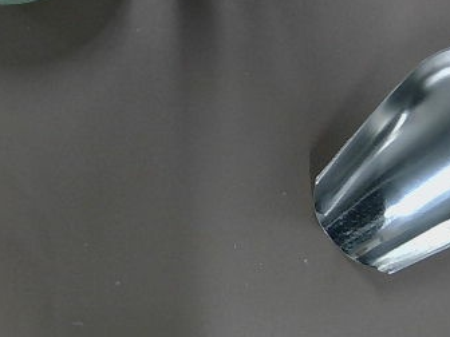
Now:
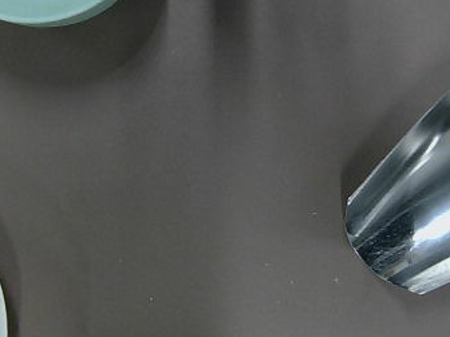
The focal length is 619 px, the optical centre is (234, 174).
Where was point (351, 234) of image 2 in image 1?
[320, 214]
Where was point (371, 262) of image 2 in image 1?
[341, 243]
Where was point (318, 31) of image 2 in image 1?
[285, 8]
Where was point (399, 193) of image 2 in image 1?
[368, 171]
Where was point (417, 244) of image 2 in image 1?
[387, 222]
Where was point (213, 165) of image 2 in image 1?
[180, 145]
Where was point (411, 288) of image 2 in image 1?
[381, 267]
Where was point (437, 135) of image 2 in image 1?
[405, 112]
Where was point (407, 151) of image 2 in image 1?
[376, 129]
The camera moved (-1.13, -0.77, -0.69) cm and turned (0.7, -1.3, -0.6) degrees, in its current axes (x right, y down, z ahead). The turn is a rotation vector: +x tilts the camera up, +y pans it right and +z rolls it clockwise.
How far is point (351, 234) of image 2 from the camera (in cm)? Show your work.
Same point in image 1: (320, 214)
Lens distortion: small
Without the rotation = (320, 214) rotated by (-0.7, 1.3, 0.6) degrees = (334, 223)
Shift in x = 334 - 351 = -17 px
Pixels from centre = 334 - 234 = 100 px
Depth = (focal length * move right - pixels from centre * move ahead) / shift = (619 * (-1.13) - 100 * (-0.69)) / (-17) = (-699.47 - (-69)) / (-17) = -630.47 / (-17) = 37.1 cm
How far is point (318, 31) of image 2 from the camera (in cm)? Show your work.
Same point in image 1: (285, 8)
Lens distortion: small
Without the rotation = (285, 8) rotated by (-0.7, 1.3, 0.6) degrees = (301, 16)
Shift in x = 301 - 318 = -17 px
Pixels from centre = 301 - 234 = 67 px
Depth = (focal length * move right - pixels from centre * move ahead) / shift = (619 * (-1.13) - 67 * (-0.69)) / (-17) = (-699.47 - (-46.23)) / (-17) = -653.24 / (-17) = 38.4 cm
